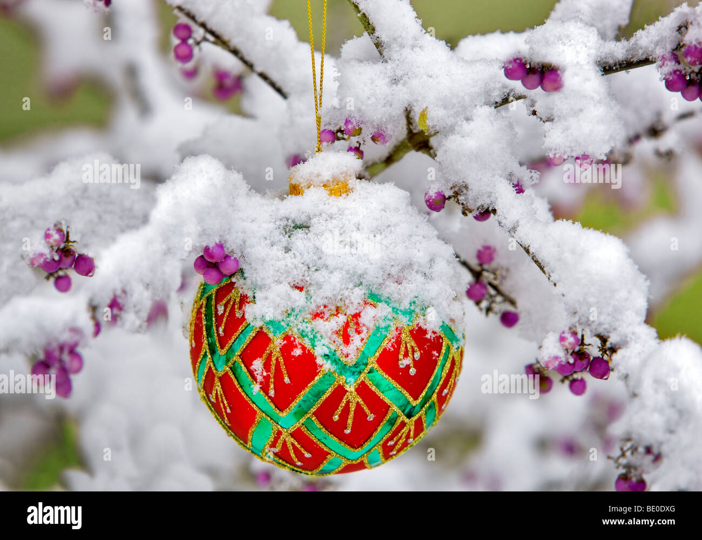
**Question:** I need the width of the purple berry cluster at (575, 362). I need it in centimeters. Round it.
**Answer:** 2 cm

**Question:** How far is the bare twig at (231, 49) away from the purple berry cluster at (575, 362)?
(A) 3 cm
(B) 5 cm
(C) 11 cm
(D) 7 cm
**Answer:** (C)

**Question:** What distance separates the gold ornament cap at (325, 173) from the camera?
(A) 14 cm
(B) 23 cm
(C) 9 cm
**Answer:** (A)

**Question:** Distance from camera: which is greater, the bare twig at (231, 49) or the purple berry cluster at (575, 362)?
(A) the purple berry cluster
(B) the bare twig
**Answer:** (B)

